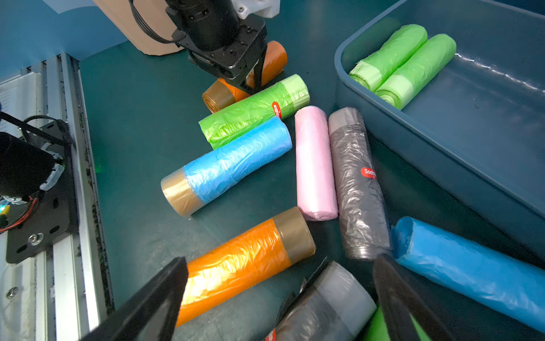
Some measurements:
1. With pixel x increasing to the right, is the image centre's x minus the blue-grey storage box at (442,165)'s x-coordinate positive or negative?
Negative.
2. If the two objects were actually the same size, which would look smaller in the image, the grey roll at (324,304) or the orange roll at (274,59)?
The orange roll.
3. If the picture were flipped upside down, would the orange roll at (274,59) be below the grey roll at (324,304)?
Yes.
